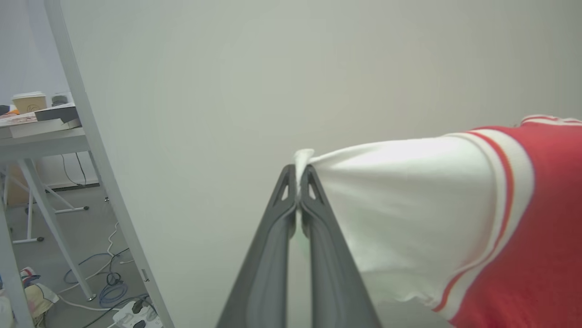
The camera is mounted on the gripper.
<question>Which one is closer to the lens, point (x=168, y=247) or point (x=400, y=36), in this image? Tell me briefly.</question>
<answer>Point (x=400, y=36) is closer.</answer>
<question>Which one is closer to the lens, point (x=198, y=193) or point (x=85, y=222), in this image? Tell me briefly.</question>
<answer>Point (x=198, y=193) is closer.</answer>
<question>Which one is closer to the lens, point (x=80, y=169) or point (x=115, y=15), in this image? Tell me briefly.</question>
<answer>Point (x=115, y=15) is closer.</answer>
<question>depth of point (x=431, y=37)
Tell me briefly.</question>
<answer>13.1 inches or so.</answer>
<question>From point (x=168, y=247), how far is point (x=400, y=36)? Tell me briefly.</question>
<answer>About 22.0 inches, straight-line.</answer>
<question>Compute the norm of the vector from point (x=85, y=222) to point (x=431, y=37). Tell me briefly.</question>
<answer>Looks like 91.0 inches.</answer>
